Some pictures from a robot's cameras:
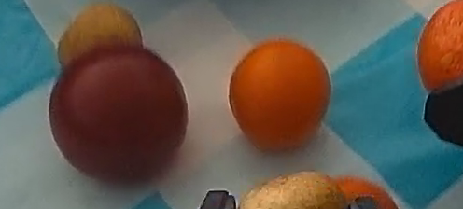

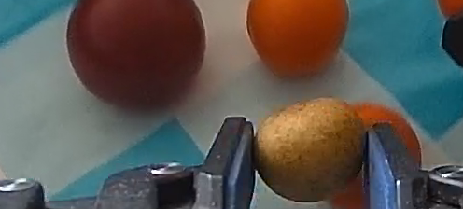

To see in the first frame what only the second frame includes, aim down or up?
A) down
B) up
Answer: A)
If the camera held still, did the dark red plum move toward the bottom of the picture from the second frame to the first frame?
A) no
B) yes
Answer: B)
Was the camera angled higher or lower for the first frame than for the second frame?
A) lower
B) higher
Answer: B)
